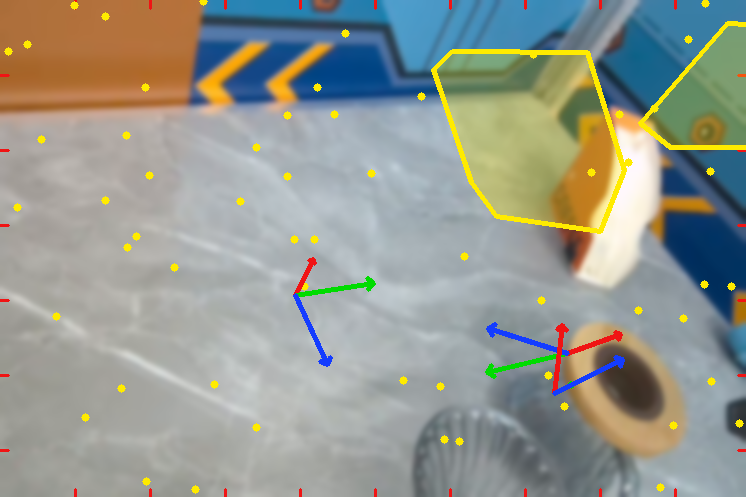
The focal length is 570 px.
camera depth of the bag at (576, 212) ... 66.4 cm.
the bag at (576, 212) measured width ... 11.1 cm.
